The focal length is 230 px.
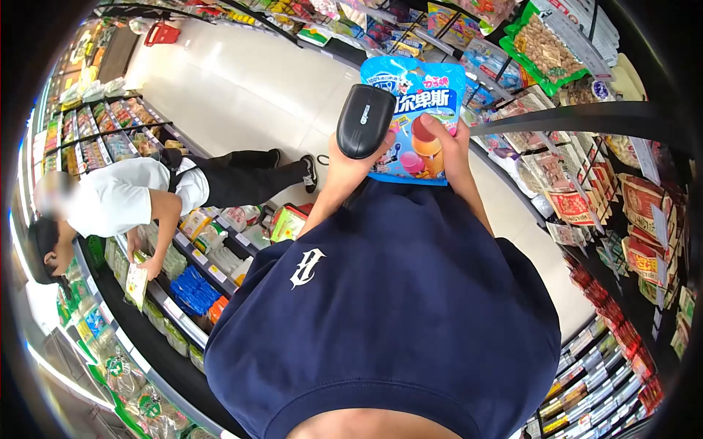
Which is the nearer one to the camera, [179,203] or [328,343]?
[328,343]

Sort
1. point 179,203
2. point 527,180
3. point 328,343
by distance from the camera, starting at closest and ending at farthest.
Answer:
point 328,343 < point 179,203 < point 527,180

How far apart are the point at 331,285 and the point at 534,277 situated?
294 mm

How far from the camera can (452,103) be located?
0.901 feet

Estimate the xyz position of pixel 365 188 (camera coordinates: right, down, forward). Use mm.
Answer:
(15, -103, 496)

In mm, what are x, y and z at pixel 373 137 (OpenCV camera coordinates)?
(19, -123, 269)

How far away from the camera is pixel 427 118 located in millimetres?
285

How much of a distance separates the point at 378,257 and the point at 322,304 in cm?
9.2

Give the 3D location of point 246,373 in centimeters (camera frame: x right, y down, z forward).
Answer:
(-10.5, 13.1, 16.3)

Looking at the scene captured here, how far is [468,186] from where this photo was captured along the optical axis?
0.332 m

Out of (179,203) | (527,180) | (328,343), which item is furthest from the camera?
(527,180)

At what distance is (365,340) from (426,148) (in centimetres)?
28.2

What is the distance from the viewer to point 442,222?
0.901ft

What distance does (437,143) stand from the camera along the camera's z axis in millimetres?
312

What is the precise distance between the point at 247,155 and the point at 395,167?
47.40 inches

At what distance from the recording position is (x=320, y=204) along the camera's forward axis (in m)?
0.352

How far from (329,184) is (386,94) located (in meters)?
0.158

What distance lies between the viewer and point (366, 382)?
14.4 centimetres

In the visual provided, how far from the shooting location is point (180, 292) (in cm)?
78.6

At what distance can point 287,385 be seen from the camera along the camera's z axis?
0.494ft

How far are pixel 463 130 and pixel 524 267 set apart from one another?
23.3 centimetres
